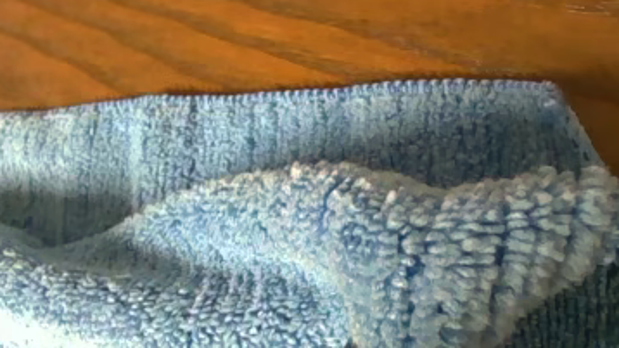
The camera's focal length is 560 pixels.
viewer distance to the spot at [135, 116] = 7.2 in.
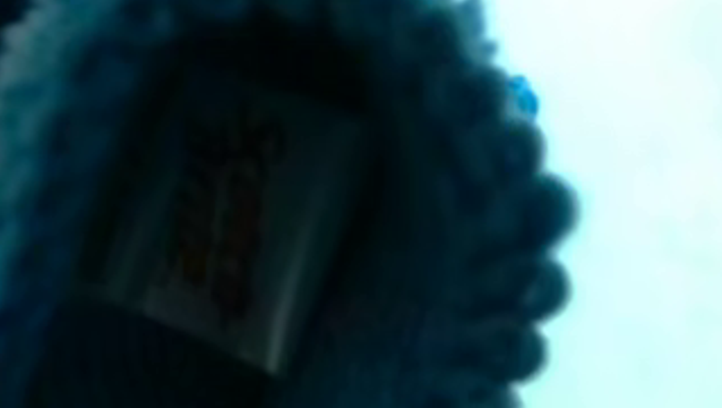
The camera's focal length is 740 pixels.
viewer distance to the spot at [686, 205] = 12.0 in.
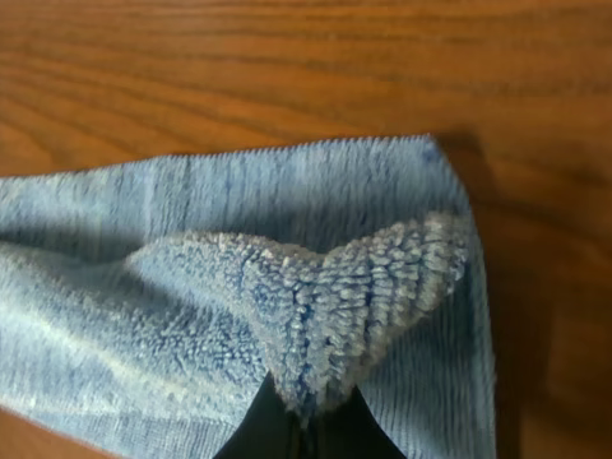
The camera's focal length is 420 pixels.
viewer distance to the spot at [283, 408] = 2.6 in.
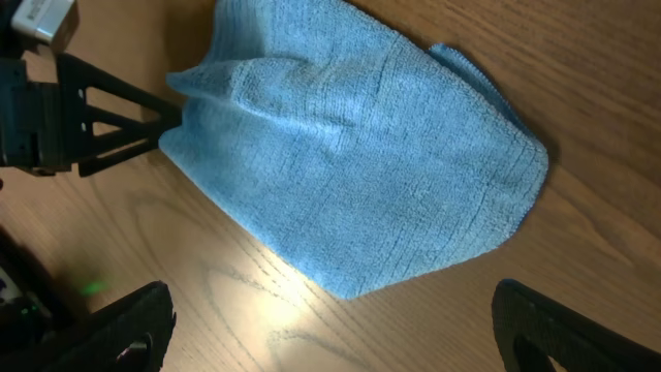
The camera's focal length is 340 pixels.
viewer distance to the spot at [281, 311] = 12.0 in.
